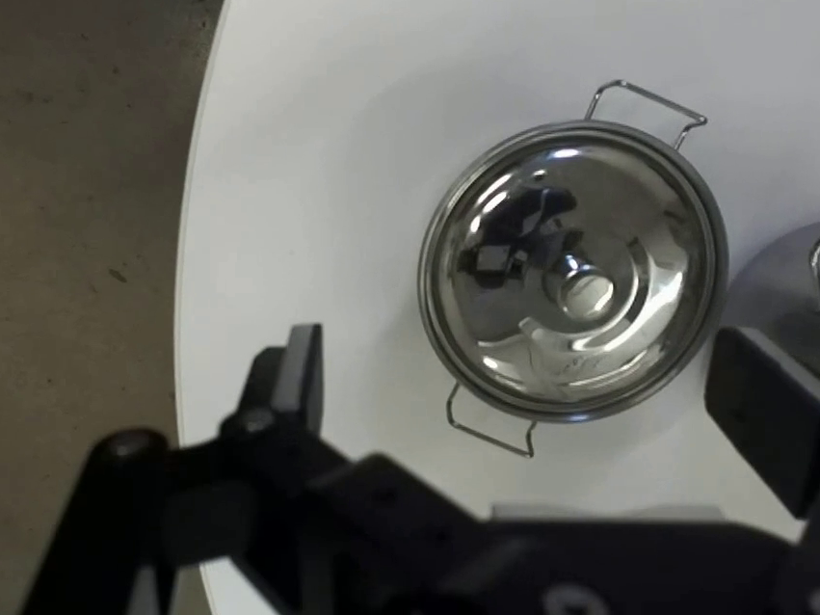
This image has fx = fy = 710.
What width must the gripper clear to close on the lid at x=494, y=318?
9.5 centimetres.
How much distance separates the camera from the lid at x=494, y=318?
22.9 centimetres.
